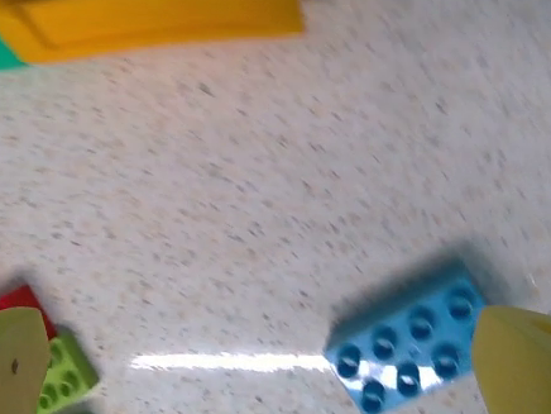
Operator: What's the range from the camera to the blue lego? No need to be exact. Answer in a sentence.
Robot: From where the picture was taken, the blue lego is about 0.19 m away.
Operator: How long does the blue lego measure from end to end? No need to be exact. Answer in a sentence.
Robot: The maximum extent of the blue lego is roughly 0.06 m.
